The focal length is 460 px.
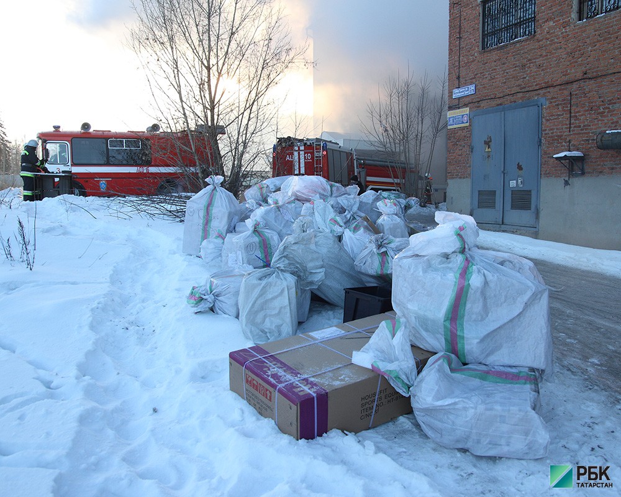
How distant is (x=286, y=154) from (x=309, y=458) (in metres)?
12.3

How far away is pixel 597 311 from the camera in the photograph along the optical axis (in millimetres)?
4223

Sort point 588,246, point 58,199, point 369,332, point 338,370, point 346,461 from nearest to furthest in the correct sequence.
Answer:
point 346,461 → point 338,370 → point 369,332 → point 588,246 → point 58,199

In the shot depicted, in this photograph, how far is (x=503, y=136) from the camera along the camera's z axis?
30.3 ft

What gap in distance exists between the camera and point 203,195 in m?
5.76

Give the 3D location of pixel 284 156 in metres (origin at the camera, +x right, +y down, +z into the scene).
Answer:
(-0.77, -2.69, 13.52)

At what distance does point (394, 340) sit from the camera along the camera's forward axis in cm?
230

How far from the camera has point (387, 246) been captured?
3.93 m

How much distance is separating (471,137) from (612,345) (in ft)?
24.3

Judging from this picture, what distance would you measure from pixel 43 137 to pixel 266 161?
7.66 meters

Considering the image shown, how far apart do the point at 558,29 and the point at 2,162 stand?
1591 inches

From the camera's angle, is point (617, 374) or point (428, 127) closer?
point (617, 374)

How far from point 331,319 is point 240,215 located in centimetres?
266

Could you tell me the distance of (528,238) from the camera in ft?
28.7

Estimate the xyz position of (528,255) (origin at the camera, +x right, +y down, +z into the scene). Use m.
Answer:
(3.36, 0.11, 7.09)

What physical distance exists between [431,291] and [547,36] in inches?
315

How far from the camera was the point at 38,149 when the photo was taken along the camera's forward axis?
1341 cm

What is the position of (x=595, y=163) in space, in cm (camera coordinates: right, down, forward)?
(477, -143, 771)

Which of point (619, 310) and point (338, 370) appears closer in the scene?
point (338, 370)

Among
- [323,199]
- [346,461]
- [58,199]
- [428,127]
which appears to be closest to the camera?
[346,461]

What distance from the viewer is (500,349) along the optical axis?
2.26 m

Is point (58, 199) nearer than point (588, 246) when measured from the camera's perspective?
No

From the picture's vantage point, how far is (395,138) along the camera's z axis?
15.7m
